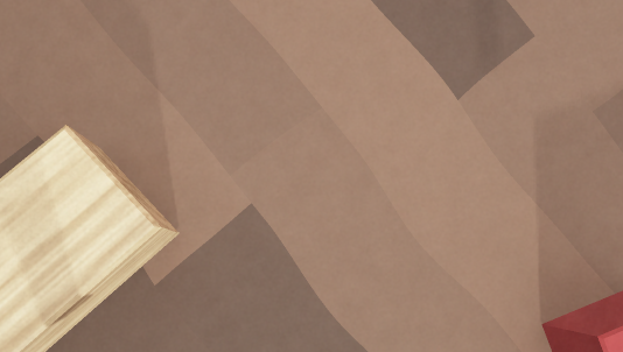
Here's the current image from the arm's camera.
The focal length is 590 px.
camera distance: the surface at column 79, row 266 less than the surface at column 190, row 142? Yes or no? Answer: Yes.
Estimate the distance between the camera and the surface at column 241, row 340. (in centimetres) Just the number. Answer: 15.5
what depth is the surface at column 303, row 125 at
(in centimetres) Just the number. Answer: 16.5
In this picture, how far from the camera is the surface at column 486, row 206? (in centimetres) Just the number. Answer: 16.5
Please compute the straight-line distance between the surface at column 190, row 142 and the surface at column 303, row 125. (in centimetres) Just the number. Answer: 3.1
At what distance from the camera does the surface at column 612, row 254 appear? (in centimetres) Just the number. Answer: 16.6
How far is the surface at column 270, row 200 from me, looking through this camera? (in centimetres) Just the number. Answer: 16.1
